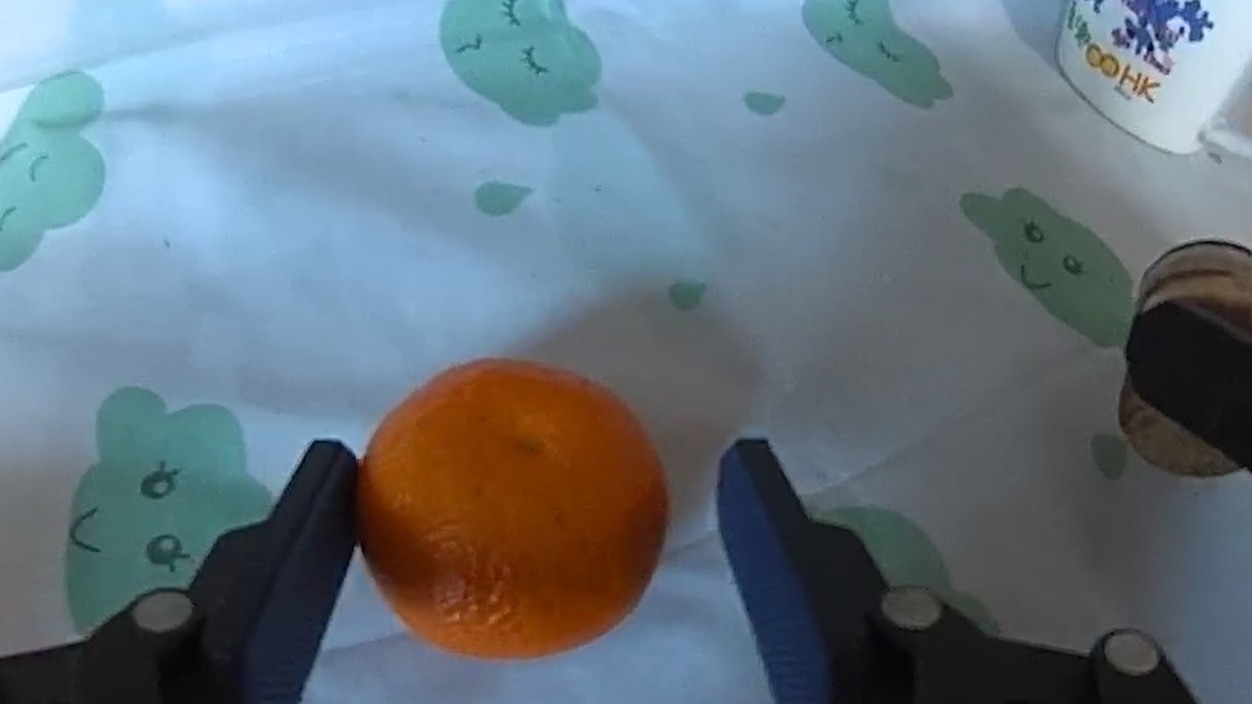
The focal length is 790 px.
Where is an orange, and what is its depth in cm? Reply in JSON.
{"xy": [515, 495], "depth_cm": 10.1}
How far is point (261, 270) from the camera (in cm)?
17.0
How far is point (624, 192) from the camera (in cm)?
19.0
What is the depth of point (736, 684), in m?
0.113
